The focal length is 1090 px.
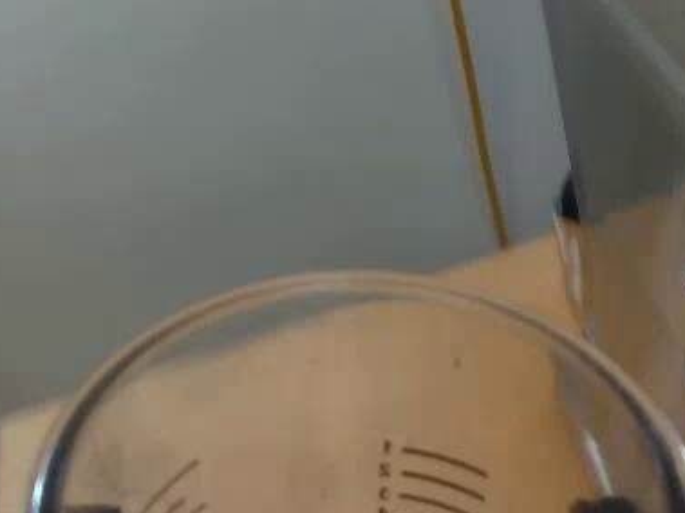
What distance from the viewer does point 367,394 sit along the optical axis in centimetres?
11.0

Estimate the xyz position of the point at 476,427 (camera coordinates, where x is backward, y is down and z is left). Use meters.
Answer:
(-0.107, 0.017, -0.013)

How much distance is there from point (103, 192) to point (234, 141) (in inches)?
5.70

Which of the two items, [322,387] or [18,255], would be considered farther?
[18,255]

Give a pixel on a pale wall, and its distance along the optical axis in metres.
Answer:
[89,116], 1.083 metres

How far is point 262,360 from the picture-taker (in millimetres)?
110

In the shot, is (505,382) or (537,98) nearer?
(505,382)

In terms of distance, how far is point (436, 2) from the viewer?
1.089 m

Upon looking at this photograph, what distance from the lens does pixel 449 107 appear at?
1.175 m

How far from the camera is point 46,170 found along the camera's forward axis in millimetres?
1110

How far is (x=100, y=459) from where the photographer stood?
0.322 ft

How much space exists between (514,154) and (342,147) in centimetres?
18.6

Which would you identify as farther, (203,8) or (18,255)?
(18,255)

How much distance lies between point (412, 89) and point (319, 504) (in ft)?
3.453

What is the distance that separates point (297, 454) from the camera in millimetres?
113

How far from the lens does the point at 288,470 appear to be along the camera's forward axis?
0.372 feet

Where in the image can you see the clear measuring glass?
(364, 423)

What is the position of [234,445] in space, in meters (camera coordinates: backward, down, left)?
(-0.111, 0.019, 0.011)

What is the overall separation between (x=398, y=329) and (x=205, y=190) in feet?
3.512
